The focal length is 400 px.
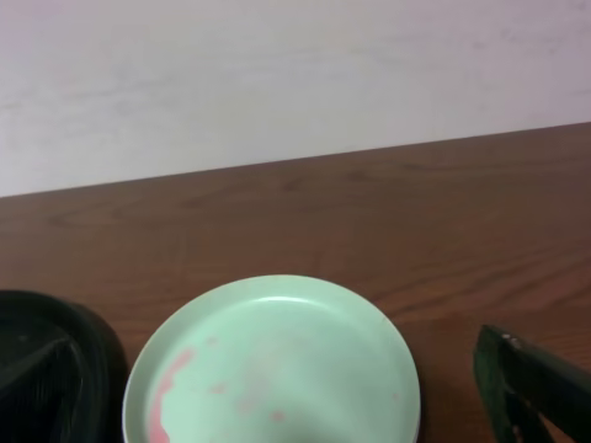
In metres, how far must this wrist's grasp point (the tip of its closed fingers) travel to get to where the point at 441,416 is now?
0.209

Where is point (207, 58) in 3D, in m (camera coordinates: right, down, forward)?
(-0.120, -0.221, 0.532)

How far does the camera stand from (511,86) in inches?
23.02

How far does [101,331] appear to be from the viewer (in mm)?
342

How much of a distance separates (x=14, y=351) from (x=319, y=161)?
444 mm

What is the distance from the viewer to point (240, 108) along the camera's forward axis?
57.2cm

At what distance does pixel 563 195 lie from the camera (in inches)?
18.25

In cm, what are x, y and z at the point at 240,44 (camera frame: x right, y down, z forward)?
(-7.4, -23.6, 52.8)

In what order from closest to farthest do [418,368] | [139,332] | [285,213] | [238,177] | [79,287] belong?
[418,368] < [139,332] < [79,287] < [285,213] < [238,177]

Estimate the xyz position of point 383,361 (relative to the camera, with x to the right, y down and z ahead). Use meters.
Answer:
(0.059, 0.095, 0.276)

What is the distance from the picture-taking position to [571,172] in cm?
50.4

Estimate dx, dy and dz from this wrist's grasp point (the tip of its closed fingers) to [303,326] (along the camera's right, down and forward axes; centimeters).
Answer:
(1.3, 4.7, 21.6)

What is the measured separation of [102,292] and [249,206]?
20.3cm

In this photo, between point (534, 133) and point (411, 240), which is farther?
point (534, 133)

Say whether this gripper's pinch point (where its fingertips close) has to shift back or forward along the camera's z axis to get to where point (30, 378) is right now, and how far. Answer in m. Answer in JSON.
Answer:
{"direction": "back", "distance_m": 0.021}

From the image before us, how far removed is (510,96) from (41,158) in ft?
2.311

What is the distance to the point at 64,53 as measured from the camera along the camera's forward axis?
513 mm

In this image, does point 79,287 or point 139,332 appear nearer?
point 139,332

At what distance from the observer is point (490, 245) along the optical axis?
39.8 centimetres

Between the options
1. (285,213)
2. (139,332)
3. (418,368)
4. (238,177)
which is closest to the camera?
(418,368)

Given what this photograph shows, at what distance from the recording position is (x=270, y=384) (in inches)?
10.81

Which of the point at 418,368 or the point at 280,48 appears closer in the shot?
the point at 418,368

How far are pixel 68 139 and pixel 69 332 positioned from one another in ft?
1.185

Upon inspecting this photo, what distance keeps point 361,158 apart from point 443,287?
0.958 feet

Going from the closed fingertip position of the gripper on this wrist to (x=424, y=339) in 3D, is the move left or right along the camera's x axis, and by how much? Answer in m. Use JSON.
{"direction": "right", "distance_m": 0.104}

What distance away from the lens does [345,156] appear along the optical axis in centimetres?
61.4

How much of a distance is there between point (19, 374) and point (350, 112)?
56.5 cm
